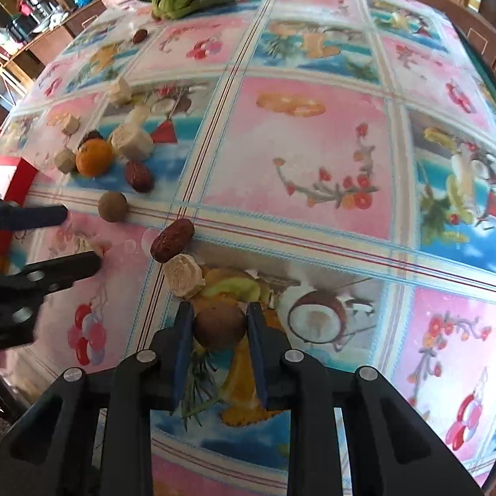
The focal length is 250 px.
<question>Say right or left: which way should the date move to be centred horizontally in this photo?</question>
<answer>Right</answer>
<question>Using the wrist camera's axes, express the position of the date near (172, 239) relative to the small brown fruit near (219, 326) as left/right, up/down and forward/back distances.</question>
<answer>2.7 cm left, 4.1 cm up and 2.9 cm forward</answer>
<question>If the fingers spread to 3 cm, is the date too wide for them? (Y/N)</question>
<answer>N</answer>
